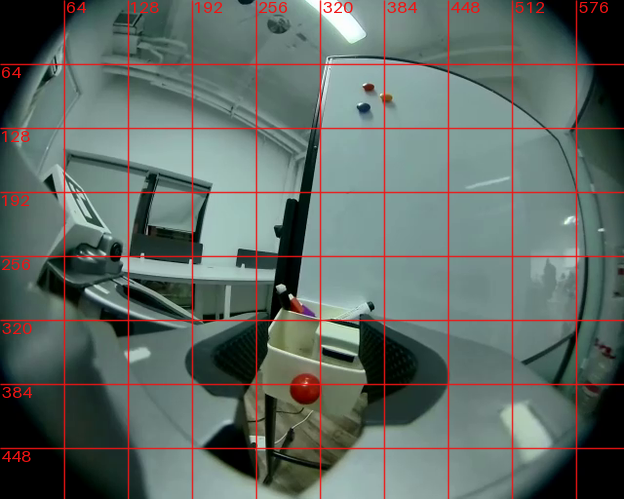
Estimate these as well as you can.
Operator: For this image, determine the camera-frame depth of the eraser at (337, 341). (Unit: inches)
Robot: 4.8
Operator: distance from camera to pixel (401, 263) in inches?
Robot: 8.0
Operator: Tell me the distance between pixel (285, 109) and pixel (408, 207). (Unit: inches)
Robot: 110.8
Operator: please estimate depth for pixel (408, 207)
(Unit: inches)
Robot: 8.3
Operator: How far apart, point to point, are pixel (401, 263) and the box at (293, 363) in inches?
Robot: 7.7
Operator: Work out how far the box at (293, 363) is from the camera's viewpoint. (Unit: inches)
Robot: 4.9
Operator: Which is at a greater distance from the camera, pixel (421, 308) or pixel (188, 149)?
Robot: pixel (188, 149)
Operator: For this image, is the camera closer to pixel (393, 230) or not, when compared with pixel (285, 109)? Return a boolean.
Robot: true
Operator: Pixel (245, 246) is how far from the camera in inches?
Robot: 76.2
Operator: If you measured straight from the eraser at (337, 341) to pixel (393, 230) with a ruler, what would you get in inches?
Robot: 7.0
